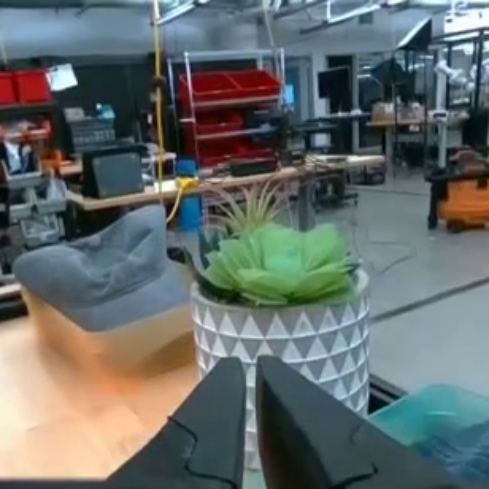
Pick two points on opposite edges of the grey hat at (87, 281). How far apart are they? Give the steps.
Real span ≈ 15.0 cm
Opposite edges: (40, 297), (165, 255)
Span in pixels = √((165 - 40)² + (297 - 255)²) = 132 px
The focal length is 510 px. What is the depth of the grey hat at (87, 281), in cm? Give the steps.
Distance from the camera = focal length × real span / span in pixels = 510 × 15.0 / 132 = 58.0 cm
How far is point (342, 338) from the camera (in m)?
0.34
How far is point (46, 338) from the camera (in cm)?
63.5
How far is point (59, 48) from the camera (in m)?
5.14
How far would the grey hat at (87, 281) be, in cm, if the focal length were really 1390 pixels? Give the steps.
Distance from the camera = focal length × real span / span in pixels = 1390 × 15.0 / 132 = 158.0 cm
